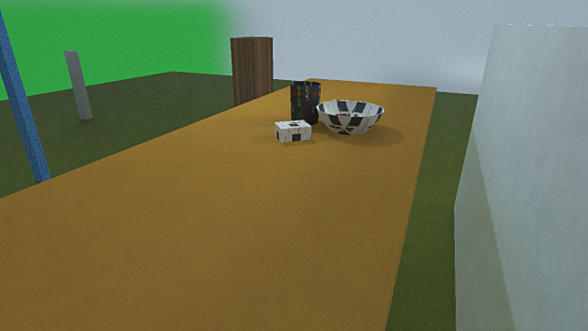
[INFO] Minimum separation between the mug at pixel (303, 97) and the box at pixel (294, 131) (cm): 7.0
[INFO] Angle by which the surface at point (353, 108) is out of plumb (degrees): 30
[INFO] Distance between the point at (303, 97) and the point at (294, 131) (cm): 15.5
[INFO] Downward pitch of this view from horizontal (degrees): 23
